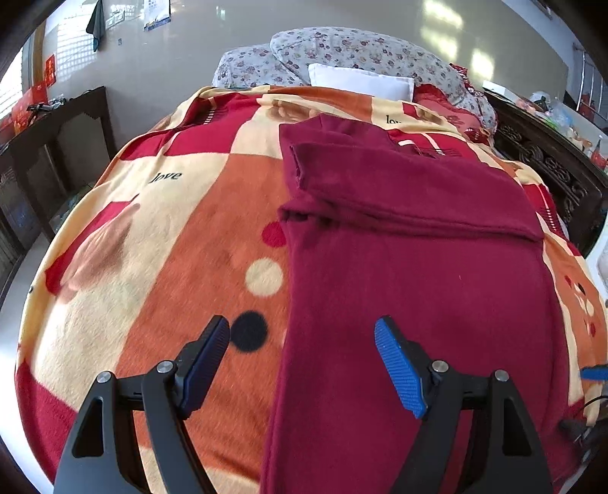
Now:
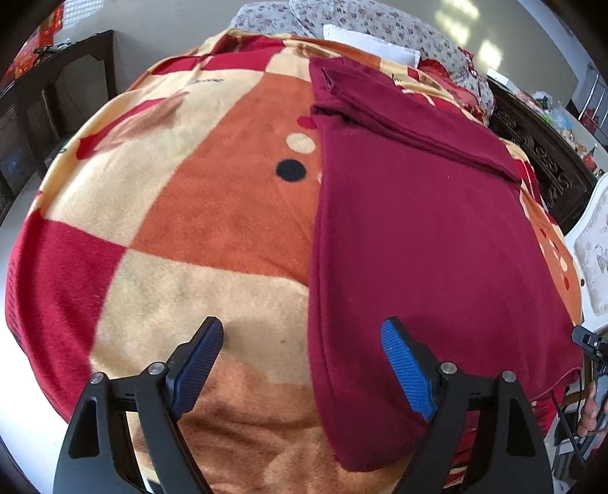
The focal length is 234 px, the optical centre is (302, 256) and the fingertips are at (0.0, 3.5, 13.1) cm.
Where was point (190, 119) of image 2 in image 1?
[137, 256]
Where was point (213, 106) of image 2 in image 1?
[161, 231]
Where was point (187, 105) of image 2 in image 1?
[135, 231]
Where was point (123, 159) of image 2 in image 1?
[77, 320]
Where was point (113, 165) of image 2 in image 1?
[70, 327]
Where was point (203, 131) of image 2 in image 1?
[150, 275]
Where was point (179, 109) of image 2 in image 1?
[126, 239]
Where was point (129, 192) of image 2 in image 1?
[89, 365]
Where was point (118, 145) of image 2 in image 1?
[73, 296]
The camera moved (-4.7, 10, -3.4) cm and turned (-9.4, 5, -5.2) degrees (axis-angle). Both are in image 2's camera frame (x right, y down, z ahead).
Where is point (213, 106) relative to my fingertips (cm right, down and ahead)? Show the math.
In image 1: (161, 231)
Lens distortion: large, but it mostly cancels out here
With the camera's turn undone = (161, 231) rotated by (9.4, -5, 5.2) degrees = (130, 173)
Parallax in x = 130 - 213 = -83 px
Pixels from centre = 130 - 302 = -172 px
Depth = (focal length × move right - pixels from centre × move ahead) / parallax = (234 × (-4.7) - (-172) × (-3.4)) / (-83) = (-1099.8 - 584.8) / (-83) = -1684.6 / (-83) = 20.3 cm
Right of the camera ≈ -9.6 cm
Down from the camera ≈ -16.2 cm
Offset = (right, down, depth) - fingertips = (-9.6, -16.2, 20.3) - (0.0, 3.5, 13.1) = (-9.6, -19.7, 7.2) cm
Between the fingers? no
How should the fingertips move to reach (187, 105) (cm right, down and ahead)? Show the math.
In image 1: (135, 231)
Lens distortion: large, but it mostly cancels out here
With the camera's turn undone = (135, 231) rotated by (9.4, -5, 5.2) degrees = (100, 170)
Parallax in x = 100 - 187 = -87 px
Pixels from centre = 100 - 302 = -202 px
Depth = (focal length × move right - pixels from centre × move ahead) / parallax = (234 × (-4.7) - (-202) × (-3.4)) / (-87) = (-1099.8 - 686.8) / (-87) = -1786.6 / (-87) = 20.5 cm
Right of the camera ≈ -13.2 cm
Down from the camera ≈ -17.3 cm
Offset = (right, down, depth) - fingertips = (-13.2, -17.3, 20.5) - (0.0, 3.5, 13.1) = (-13.2, -20.8, 7.4) cm
Between the fingers? no
